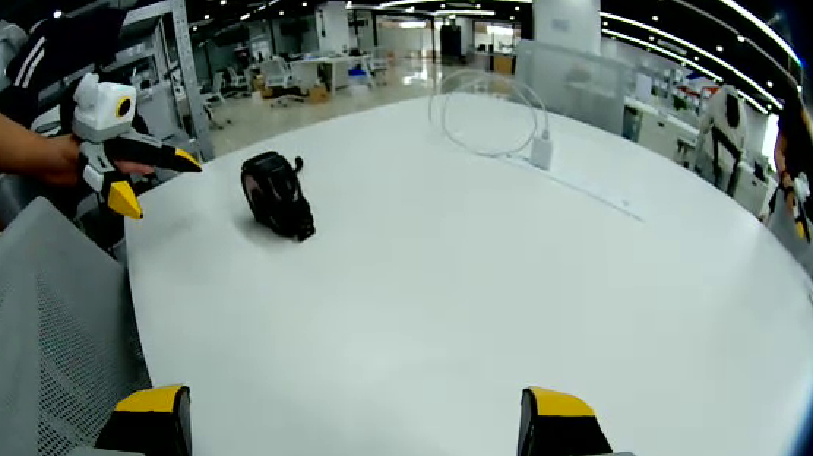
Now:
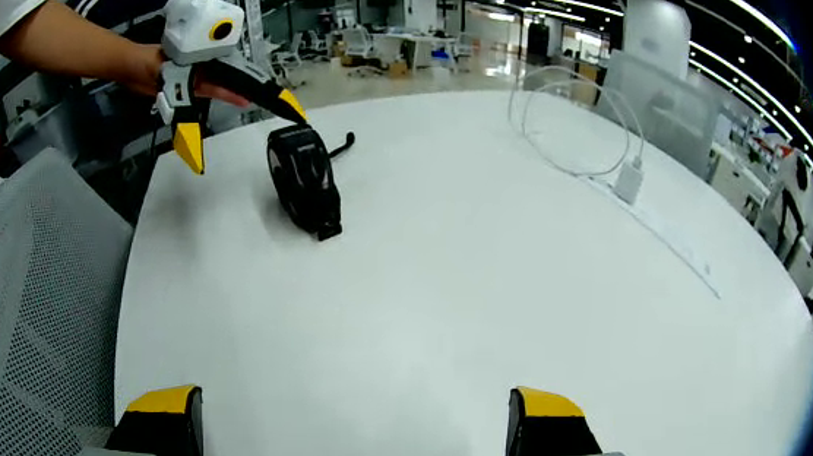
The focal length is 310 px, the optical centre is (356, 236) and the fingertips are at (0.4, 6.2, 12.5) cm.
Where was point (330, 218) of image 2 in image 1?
[304, 222]
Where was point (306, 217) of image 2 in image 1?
[285, 224]
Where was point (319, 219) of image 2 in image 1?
[296, 224]
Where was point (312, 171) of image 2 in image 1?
[286, 186]
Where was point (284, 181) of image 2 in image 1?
[261, 200]
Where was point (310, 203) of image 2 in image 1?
[287, 213]
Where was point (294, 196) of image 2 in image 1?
[273, 210]
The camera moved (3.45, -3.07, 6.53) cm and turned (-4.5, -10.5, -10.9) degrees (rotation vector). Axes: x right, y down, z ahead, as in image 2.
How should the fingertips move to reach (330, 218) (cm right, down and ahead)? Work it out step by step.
Match in image 1: (304, 222)
Lens distortion: small
With the camera's turn undone = (304, 222) rotated by (4.5, 10.5, 10.9) degrees = (367, 194)
Disparity in x = 367 - 330 = 37 px
Pixels from centre = 367 - 356 = 11 px
Depth = (focal length * move right - pixels from centre * move ahead) / disparity = (310 * 3.45 - 11 * 6.53) / 37 = (1069.5 - 71.83) / 37 = 997.67 / 37 = 27.0 cm
Right of the camera = (x - centre x) * depth / focal length = (330 - 356) * 27.0 / 310 = -2.3 cm
Down from the camera = (y - centre y) * depth / focal length = (218 - 236) * 27.0 / 310 = -1.6 cm
From the fingertips = (right, down, depth) - fingertips = (-2.3, -1.6, 27.0) - (0.4, 6.2, 12.5) = (-2.7, -7.8, 14.5) cm
Would closing now pinch that exact spot? no
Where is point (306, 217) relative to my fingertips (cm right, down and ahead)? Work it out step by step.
Match in image 1: (285, 224)
Lens distortion: small
With the camera's turn undone = (285, 224) rotated by (4.5, 10.5, 10.9) degrees = (348, 192)
Disparity in x = 348 - 306 = 42 px
Pixels from centre = 348 - 356 = -8 px
Depth = (focal length * move right - pixels from centre * move ahead) / disparity = (310 * 3.45 - (-8) * 6.53) / 42 = (1069.5 - (-52.24)) / 42 = 1121.74 / 42 = 26.7 cm
Right of the camera = (x - centre x) * depth / focal length = (306 - 356) * 26.7 / 310 = -4.3 cm
Down from the camera = (y - centre y) * depth / focal length = (217 - 236) * 26.7 / 310 = -1.6 cm
From the fingertips = (right, down, depth) - fingertips = (-4.3, -1.6, 26.7) - (0.4, 6.2, 12.5) = (-4.7, -7.8, 14.2) cm
Would closing now pinch that exact spot? no
